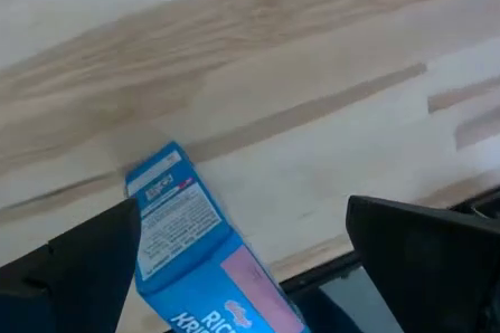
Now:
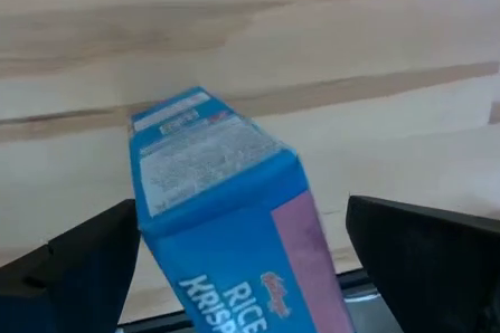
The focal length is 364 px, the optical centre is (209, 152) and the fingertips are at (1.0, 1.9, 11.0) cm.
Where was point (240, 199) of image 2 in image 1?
[198, 260]
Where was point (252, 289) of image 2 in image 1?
[220, 314]
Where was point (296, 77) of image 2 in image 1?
[253, 115]
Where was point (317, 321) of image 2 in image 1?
[273, 325]
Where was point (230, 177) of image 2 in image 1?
[190, 245]
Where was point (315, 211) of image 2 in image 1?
[254, 254]
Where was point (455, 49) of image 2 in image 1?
[384, 62]
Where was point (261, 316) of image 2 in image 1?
[231, 330]
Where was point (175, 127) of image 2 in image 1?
[156, 193]
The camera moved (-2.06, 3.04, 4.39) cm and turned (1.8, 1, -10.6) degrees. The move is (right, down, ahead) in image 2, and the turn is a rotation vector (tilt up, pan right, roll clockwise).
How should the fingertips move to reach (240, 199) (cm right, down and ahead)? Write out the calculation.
In image 1: (198, 260)
Lens distortion: small
Corrected for the turn = (198, 260) rotated by (-1.8, -1, 10.6) degrees = (171, 268)
Disparity in x = 171 - 240 = -69 px
Pixels from centre = 171 - 209 = -38 px
Depth = (focal length * move right - pixels from centre * move ahead) / disparity = (364 * (-2.06) - (-38) * 4.39) / (-69) = (-749.84 - (-166.82)) / (-69) = -583.02 / (-69) = 8.4 cm
Right of the camera = (x - centre x) * depth / focal length = (240 - 209) * 8.4 / 364 = 0.7 cm
Down from the camera = (y - centre y) * depth / focal length = (199 - 152) * 8.4 / 364 = 1.1 cm
From the fingertips = (right, down, depth) - fingertips = (0.7, 1.1, 8.4) - (1.0, 1.9, 11.0) = (-0.3, -0.8, -2.6) cm
Would closing now pinch that exact spot? maybe
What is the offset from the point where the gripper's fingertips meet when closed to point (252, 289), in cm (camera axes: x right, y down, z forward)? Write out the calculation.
In image 1: (220, 314)
Lens distortion: small
Corrected for the turn = (220, 314) rotated by (-1.8, -1, 10.6) degrees = (182, 327)
Disparity in x = 182 - 252 = -70 px
Pixels from centre = 182 - 209 = -27 px
Depth = (focal length * move right - pixels from centre * move ahead) / disparity = (364 * (-2.06) - (-27) * 4.39) / (-70) = (-749.84 - (-118.53)) / (-70) = -631.31 / (-70) = 9.0 cm
Right of the camera = (x - centre x) * depth / focal length = (252 - 209) * 9.0 / 364 = 1.1 cm
Down from the camera = (y - centre y) * depth / focal length = (289 - 152) * 9.0 / 364 = 3.4 cm
From the fingertips = (right, down, depth) - fingertips = (1.1, 3.4, 9.0) - (1.0, 1.9, 11.0) = (0.1, 1.5, -2.0) cm
Would closing now pinch that exact spot? yes
